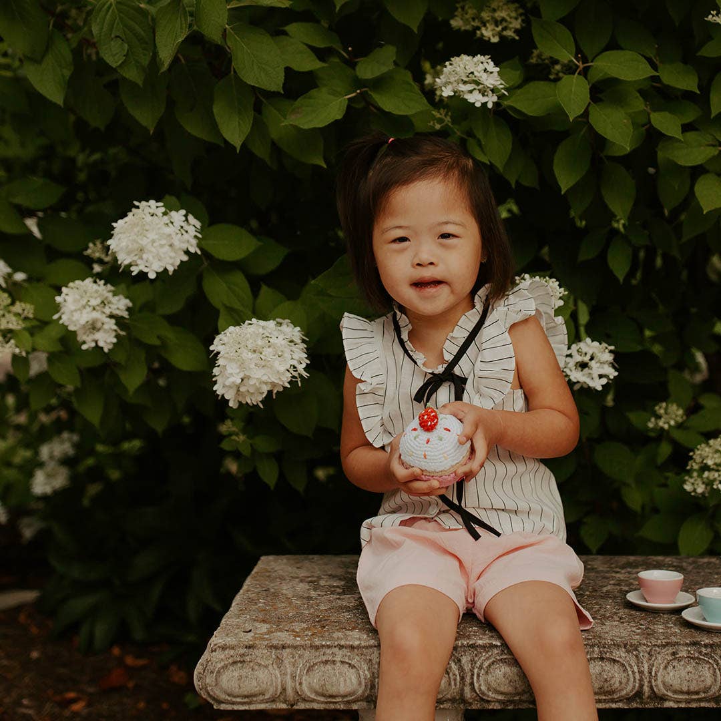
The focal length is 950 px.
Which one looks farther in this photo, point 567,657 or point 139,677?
point 139,677

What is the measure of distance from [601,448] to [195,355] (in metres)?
1.17

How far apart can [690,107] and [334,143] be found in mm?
942

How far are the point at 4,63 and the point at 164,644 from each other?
7.23 ft

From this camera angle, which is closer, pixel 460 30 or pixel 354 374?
pixel 354 374

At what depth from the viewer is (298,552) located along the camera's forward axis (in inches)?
136

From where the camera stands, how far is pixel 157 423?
2.71 m

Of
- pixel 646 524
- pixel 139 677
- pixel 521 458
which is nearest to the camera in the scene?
pixel 521 458

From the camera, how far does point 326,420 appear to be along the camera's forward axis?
2.55 meters

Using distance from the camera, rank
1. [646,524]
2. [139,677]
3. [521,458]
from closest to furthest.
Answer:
[521,458] → [646,524] → [139,677]

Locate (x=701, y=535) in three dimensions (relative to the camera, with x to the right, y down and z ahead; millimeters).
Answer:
(940, 482, 2604)

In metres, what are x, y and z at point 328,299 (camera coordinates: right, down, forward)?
(-0.09, -0.16, 2.55)

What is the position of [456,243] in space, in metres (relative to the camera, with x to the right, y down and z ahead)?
(0.22, -0.27, 2.14)

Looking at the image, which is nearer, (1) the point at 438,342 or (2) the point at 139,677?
(1) the point at 438,342

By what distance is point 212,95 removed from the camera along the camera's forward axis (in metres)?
2.48

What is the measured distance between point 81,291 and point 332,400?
0.72 meters

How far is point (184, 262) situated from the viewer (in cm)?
255

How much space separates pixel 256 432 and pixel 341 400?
0.85 feet

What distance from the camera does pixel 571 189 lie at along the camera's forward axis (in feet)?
8.25

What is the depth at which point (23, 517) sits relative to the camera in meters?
4.48

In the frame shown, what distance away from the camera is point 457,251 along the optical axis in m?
2.14

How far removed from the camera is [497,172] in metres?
2.76

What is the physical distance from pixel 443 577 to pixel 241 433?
0.71 meters
